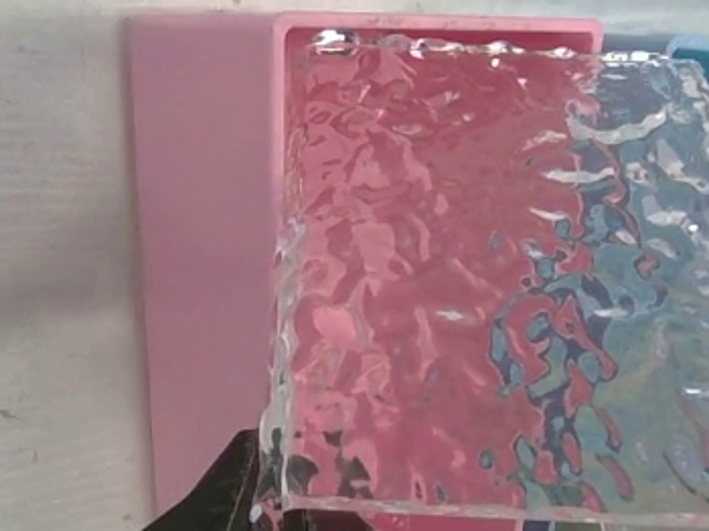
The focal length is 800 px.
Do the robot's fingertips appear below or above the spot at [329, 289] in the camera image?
Below.
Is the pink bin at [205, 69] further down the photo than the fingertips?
No.
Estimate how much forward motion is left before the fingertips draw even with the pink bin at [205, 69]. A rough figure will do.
2 inches.
